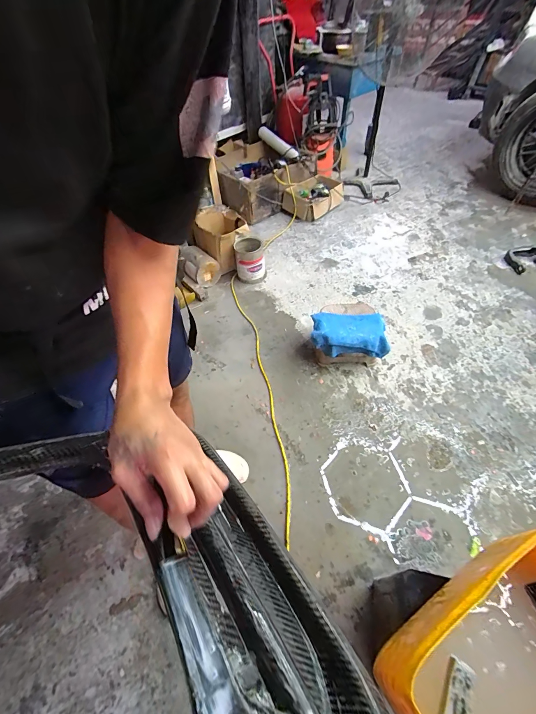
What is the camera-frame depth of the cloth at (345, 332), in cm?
129.0
